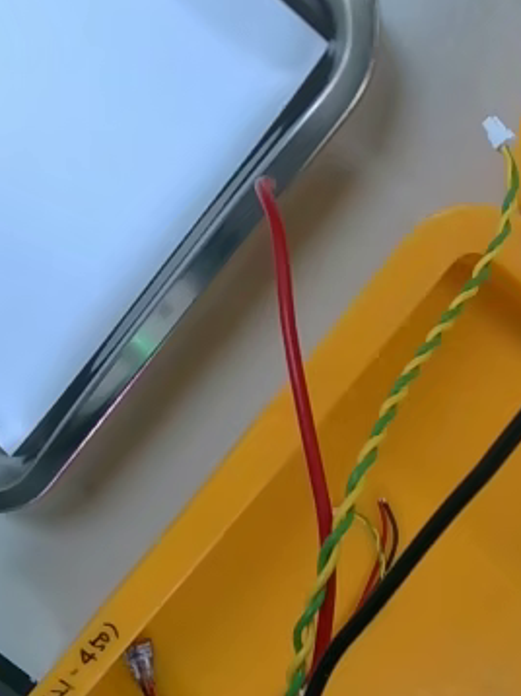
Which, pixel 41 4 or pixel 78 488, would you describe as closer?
pixel 41 4

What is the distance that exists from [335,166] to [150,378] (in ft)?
0.374

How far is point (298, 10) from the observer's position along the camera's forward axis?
286 mm

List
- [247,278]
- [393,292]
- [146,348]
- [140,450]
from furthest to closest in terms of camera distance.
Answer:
[140,450] → [247,278] → [146,348] → [393,292]

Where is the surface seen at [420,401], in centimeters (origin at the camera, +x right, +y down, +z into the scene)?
(6.4, 2.1, 30.3)

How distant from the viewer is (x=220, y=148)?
30.0 cm

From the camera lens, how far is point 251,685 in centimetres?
33.9

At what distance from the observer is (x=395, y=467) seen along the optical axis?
0.309 metres

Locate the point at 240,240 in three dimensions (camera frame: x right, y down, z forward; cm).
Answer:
(-0.7, -3.7, 27.6)

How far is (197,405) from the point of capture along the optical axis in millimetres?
324

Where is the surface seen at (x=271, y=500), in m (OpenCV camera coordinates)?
(0.005, 0.065, 0.321)

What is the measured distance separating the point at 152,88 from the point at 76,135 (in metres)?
0.035

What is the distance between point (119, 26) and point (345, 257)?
0.394 feet

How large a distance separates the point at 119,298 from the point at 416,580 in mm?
170

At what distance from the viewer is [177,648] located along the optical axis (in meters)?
0.342

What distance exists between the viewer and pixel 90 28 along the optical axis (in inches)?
11.90

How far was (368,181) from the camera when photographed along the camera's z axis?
296 millimetres

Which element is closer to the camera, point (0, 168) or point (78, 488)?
point (0, 168)

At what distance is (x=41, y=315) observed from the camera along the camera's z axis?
1.064 feet

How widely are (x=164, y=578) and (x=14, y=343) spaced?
12.6 cm

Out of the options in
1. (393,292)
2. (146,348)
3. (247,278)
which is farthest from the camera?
(247,278)

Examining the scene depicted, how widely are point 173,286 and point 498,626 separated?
195 mm
